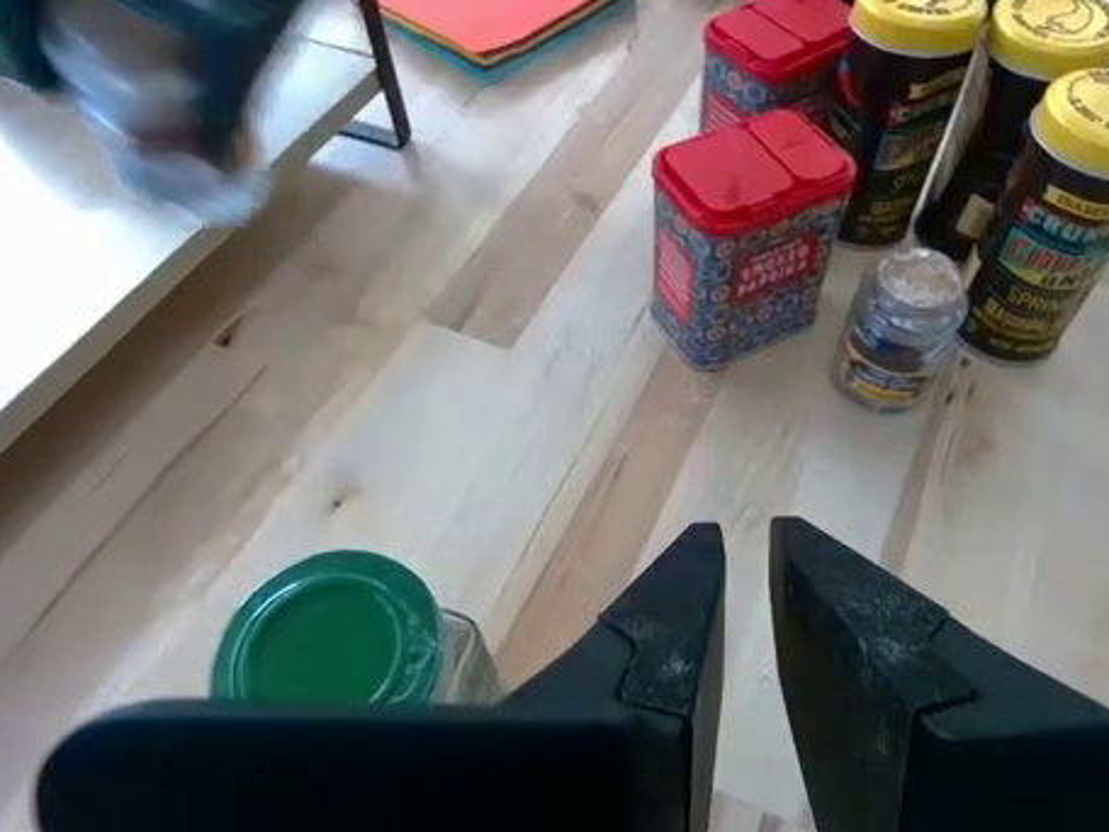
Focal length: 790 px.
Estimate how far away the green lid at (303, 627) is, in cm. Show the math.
Actual size ≈ 4.1 cm
Opposite edges: (227, 627), (438, 627)
Size in the image = 438 − 227 = 211 px
Distance = focal length × actual size ÷ size in the image = 790 × 4.1 ÷ 211 = 15.4 cm
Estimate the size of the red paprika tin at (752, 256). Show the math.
Actual size ≈ 8.9 cm
Opposite edges: (752, 117), (752, 349)
Size in the image = 349 − 117 = 232 px
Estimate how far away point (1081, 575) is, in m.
0.281
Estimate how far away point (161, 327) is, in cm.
33.6
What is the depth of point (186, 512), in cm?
28.6
